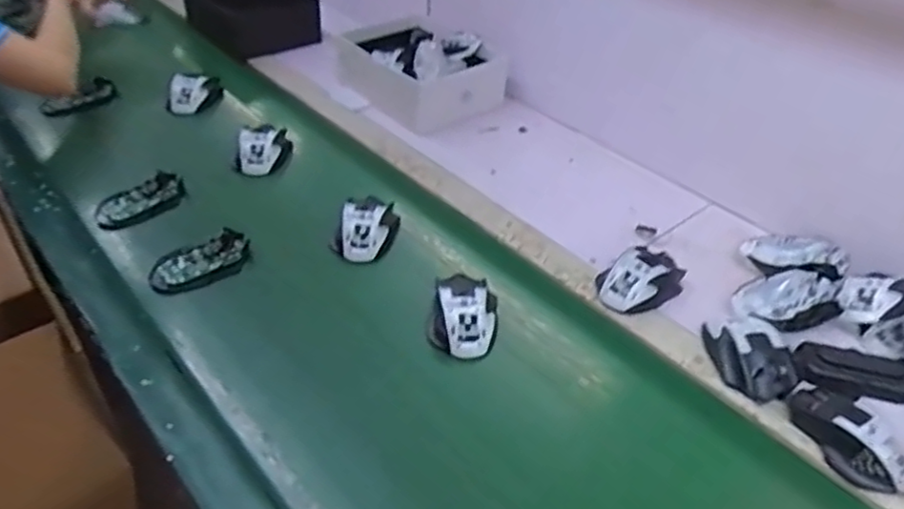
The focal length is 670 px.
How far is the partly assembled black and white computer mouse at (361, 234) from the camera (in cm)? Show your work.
Opposite edges: (374, 196), (354, 263)
Actual size ≈ 8.8 cm
Size in the image = √((374 - 354)² + (263 - 196)²) = 70 px
Distance from the camera = focal length · actual size / size in the image = 670 · 8.8 / 70 = 84.2 cm
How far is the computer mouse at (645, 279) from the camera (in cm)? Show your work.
Opposite edges: (594, 279), (682, 278)
Actual size ≈ 10.3 cm
Size in the image = √((682 - 594)² + (279 - 278)²) = 88 px
Distance from the camera = focal length · actual size / size in the image = 670 · 10.3 / 88 = 78.4 cm
